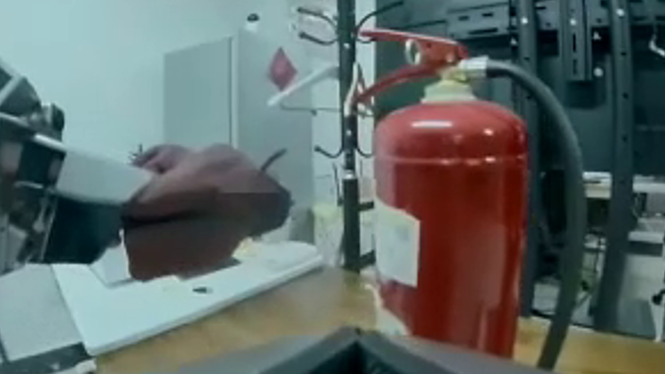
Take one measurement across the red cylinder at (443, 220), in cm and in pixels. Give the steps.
Real size ≈ 11.0 cm
Edges: (377, 220), (523, 220)
Size in the image = 523 - 377 = 146 px
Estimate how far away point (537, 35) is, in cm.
76.2
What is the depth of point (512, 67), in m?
0.242
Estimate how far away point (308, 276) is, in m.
0.863
